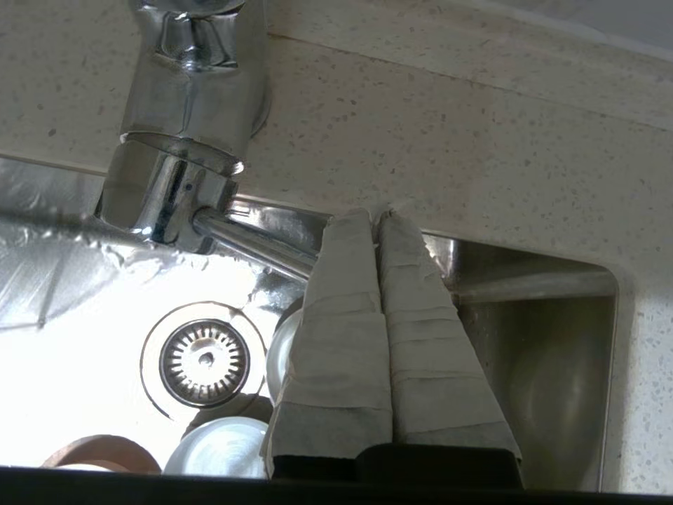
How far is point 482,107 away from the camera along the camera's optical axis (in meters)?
0.243

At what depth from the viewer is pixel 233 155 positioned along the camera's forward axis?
157 mm

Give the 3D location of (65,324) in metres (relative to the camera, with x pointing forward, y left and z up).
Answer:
(0.403, 0.248, -0.066)

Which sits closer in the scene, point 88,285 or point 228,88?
point 228,88

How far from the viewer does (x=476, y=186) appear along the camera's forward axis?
23.4 centimetres

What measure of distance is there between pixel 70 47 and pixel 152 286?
0.814ft

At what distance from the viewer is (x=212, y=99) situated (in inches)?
5.96

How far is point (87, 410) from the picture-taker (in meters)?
0.401

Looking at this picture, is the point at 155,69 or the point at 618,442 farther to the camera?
the point at 618,442

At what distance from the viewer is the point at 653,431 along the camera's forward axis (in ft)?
0.822

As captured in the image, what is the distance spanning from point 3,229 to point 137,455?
23.4 cm

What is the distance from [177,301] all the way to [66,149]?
23.5 centimetres

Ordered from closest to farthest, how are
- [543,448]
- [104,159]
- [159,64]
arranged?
[159,64]
[104,159]
[543,448]

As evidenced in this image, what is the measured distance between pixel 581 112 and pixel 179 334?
14.33 inches

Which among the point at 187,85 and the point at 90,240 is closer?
the point at 187,85

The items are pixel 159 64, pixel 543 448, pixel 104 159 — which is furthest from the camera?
pixel 543 448

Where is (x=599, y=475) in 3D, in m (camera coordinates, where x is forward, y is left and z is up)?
(0.262, -0.154, -0.130)

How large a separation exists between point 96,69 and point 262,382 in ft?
1.006

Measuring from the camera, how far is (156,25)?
0.452 ft

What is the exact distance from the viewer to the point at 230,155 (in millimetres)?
157

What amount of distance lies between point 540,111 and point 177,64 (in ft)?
0.632

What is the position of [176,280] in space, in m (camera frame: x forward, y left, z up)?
(0.423, 0.152, -0.027)

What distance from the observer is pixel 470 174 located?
234 mm
